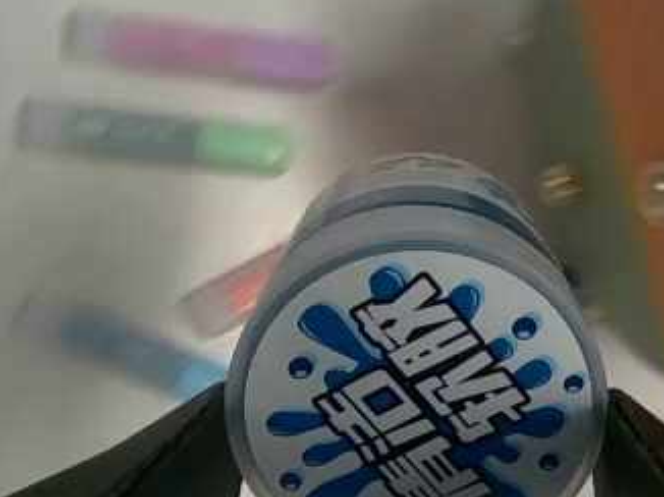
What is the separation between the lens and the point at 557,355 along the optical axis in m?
0.123

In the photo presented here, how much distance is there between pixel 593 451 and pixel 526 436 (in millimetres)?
12

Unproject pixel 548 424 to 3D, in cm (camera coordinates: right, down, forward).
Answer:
(3.5, 2.9, 12.6)

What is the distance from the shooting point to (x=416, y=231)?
0.123 metres

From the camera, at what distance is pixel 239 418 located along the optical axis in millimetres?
133

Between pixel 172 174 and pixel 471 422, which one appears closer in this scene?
pixel 471 422

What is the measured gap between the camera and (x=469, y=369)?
0.126 meters

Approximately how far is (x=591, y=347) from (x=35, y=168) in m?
0.318

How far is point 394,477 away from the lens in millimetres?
132

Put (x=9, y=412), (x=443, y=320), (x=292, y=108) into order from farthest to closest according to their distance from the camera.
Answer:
(x=292, y=108) > (x=9, y=412) > (x=443, y=320)

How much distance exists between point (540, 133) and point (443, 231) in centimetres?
34.3

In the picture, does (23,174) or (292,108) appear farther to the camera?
(292,108)

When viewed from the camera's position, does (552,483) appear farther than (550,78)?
No

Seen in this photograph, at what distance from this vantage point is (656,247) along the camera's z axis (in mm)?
259

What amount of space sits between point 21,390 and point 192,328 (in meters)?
0.079

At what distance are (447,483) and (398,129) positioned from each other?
0.311 meters

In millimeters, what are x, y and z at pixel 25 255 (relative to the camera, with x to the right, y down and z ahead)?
(-136, 4, 382)

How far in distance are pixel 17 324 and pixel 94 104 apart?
0.105 meters

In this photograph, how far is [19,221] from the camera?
1.254ft

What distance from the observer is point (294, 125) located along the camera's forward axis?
1.352ft

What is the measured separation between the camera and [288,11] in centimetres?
41.4

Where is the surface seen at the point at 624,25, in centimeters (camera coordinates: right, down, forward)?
(9.2, -7.1, 24.7)

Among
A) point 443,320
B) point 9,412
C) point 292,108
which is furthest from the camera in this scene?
point 292,108
